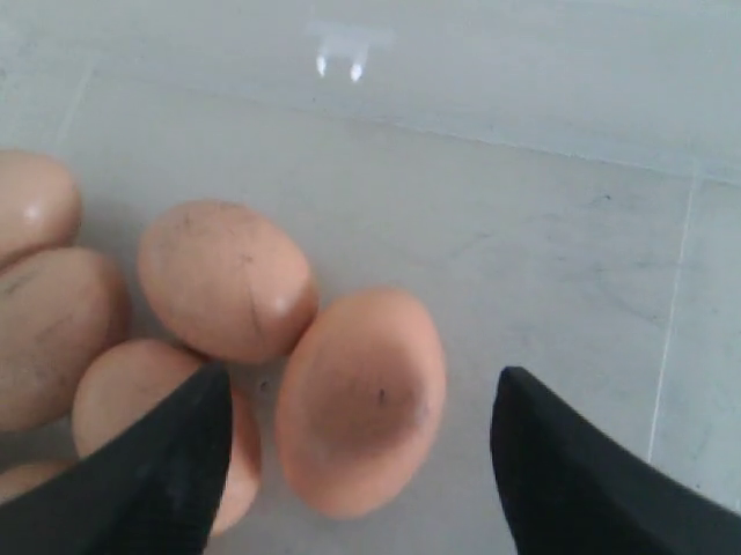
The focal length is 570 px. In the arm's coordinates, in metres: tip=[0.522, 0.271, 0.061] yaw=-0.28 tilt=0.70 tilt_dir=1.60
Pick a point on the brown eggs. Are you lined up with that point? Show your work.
Brown eggs: pixel (361, 399)
Where the gripper would land if lowered vertically: (377, 407)
Error right in the image ≈ -0.004 m
Error up in the image ≈ 0.002 m
Image right, in the arm's axes = (cos(yaw), sin(yaw)) = (cos(-0.28), sin(-0.28)) = (0.961, -0.276)
Image up, in the arm's axes = (-sin(yaw), cos(yaw)) = (0.276, 0.961)
Move = error right × image right + error up × image up = -0.004 × (0.961, -0.276) + 0.002 × (0.276, 0.961) = (-0.003, 0.003) m
New position = tip + move = (0.522, 0.271) + (-0.003, 0.003) = (0.519, 0.274) m
Distance to move = √((-0.003)² + 0.003²) = 0.004 m
Lined up (within 0.02 m)? 0.004 < 0.02, so yes
